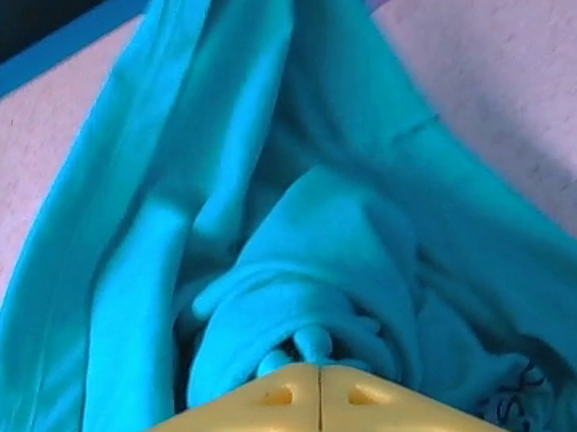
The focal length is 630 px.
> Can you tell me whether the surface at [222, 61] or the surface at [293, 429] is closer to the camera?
Between the surface at [222, 61] and the surface at [293, 429], the one closer to the camera is the surface at [293, 429].
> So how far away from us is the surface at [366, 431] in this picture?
The camera sees the surface at [366, 431] at a depth of 72 mm.
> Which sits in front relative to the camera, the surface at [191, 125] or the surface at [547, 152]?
Comparing the surface at [191, 125] and the surface at [547, 152], the smaller distance from the camera belongs to the surface at [191, 125].
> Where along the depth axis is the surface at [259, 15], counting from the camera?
The surface at [259, 15] lies at roughly 258 mm from the camera.
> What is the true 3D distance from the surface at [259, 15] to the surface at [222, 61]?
Measured point to point, the surface at [259, 15] and the surface at [222, 61] are 26 mm apart.
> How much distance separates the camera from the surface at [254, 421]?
By my estimate, the surface at [254, 421] is 75 mm from the camera.
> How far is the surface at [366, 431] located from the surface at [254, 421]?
The distance of the surface at [366, 431] from the surface at [254, 421] is about 13 mm.
